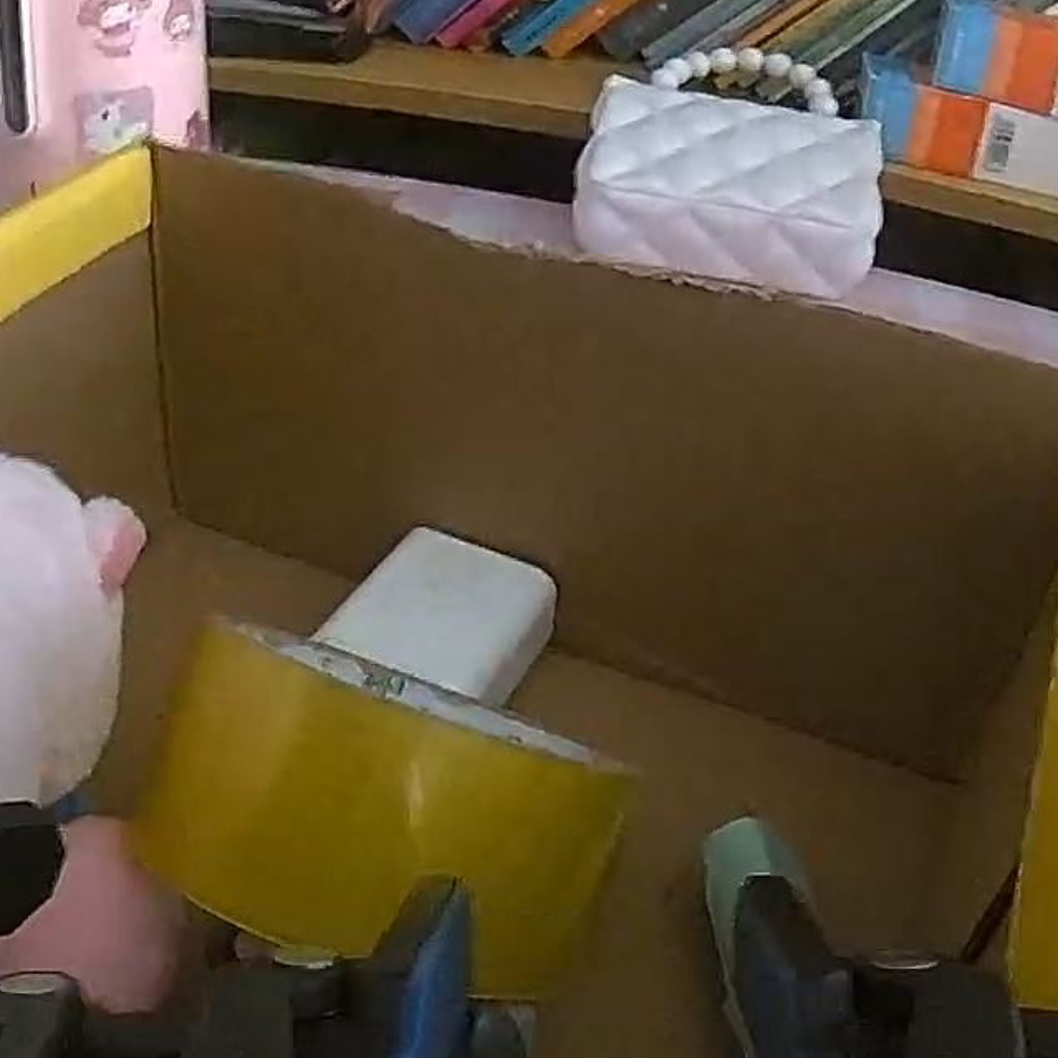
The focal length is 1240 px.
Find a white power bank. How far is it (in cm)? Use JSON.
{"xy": [449, 606], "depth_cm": 29.6}
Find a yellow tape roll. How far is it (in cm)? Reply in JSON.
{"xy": [375, 805], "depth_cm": 18.1}
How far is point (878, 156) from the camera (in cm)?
49.2
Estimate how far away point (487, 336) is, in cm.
27.4
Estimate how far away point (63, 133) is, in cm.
37.1
